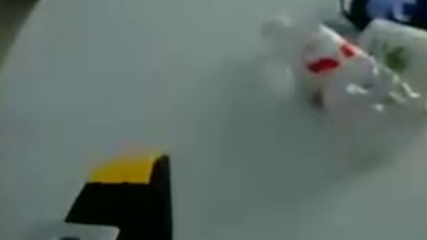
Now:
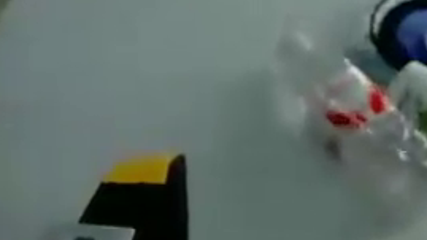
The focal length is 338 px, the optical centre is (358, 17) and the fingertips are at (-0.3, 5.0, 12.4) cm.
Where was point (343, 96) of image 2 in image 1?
[317, 50]
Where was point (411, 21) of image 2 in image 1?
out of view
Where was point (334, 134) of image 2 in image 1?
[316, 85]
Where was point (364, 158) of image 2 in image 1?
[346, 107]
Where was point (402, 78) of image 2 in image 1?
[368, 31]
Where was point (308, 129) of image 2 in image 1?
[296, 92]
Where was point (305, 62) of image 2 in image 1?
[286, 36]
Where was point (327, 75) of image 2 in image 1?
[304, 38]
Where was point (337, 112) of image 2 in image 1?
[313, 61]
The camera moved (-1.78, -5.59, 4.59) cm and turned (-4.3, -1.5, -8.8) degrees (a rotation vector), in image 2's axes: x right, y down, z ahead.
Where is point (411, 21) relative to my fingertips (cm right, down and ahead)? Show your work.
Match in image 1: out of view, so can't triangulate
Depth ≈ 37.0 cm
Right of the camera = (x - centre x) · depth / focal length = (411 - 358) · 37.0 / 338 = 5.8 cm
Down from the camera = (y - centre y) · depth / focal length = (21 - 17) · 37.0 / 338 = 0.4 cm
From the fingertips = (right, down, depth) - fingertips = (5.8, 0.4, 37.0) - (-0.3, 5.0, 12.4) = (6.1, -4.6, 24.6) cm
Is that point where the fingertips would close? no
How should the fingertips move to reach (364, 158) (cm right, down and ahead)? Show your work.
Match in image 1: (346, 107)
Lens distortion: too large to triangulate
Depth ≈ 25.4 cm
Right of the camera ≈ 0.5 cm
Down from the camera ≈ 11.3 cm
From the fingertips = (right, down, depth) - fingertips = (0.5, 11.3, 25.4) - (-0.3, 5.0, 12.4) = (0.8, 6.3, 13.0) cm
Is that point where the fingertips would close? no
